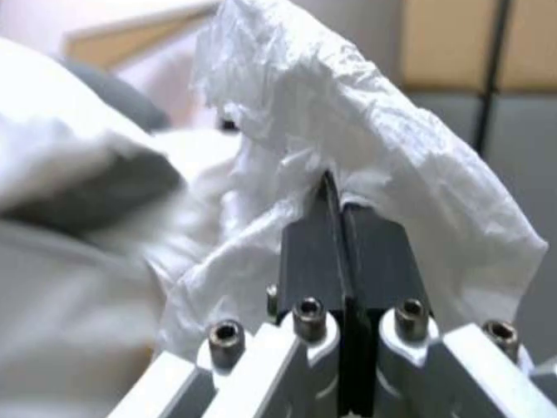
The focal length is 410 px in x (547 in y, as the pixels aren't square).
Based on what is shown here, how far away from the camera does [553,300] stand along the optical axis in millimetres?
560

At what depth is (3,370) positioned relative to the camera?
54.8cm

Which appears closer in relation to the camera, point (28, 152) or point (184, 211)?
point (28, 152)

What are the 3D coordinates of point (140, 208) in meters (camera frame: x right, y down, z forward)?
(-0.260, -0.001, 0.791)

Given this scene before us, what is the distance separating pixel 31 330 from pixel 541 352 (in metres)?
0.73

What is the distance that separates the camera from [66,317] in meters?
0.61

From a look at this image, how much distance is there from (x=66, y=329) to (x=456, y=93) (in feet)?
2.31

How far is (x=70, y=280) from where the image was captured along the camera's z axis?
0.62 m

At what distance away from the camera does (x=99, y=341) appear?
638 millimetres

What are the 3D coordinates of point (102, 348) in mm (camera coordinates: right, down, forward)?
(-270, 162, 640)

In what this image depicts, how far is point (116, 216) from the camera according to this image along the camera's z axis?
0.78m

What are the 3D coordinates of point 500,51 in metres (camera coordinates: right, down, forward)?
(0.384, -0.204, 0.672)

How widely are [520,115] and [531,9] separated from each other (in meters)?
0.14

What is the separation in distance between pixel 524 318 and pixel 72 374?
676 mm

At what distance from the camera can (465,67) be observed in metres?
0.71

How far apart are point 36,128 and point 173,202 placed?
10.35 inches

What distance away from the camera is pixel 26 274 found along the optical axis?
1.896 feet

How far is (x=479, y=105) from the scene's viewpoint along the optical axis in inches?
26.79

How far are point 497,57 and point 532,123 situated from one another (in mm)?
112
